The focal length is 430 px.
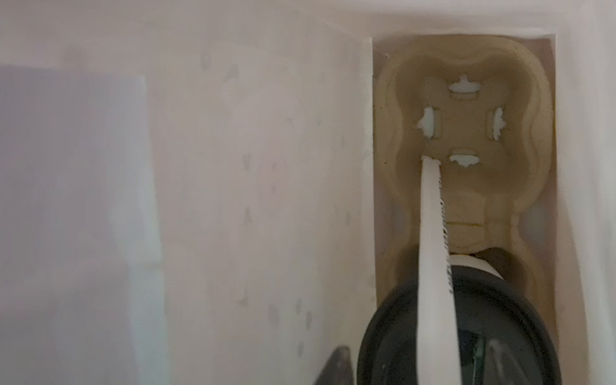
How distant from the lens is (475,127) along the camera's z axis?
25.4 cm

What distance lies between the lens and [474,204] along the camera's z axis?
0.824 feet

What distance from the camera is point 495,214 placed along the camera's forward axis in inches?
9.65

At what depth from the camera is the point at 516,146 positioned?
238 millimetres

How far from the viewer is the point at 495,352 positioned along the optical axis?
3.55 inches

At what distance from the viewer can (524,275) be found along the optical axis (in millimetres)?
238

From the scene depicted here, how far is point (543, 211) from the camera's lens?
0.233 metres

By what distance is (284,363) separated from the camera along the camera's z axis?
6.65 inches

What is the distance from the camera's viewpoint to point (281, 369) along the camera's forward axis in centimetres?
16.7
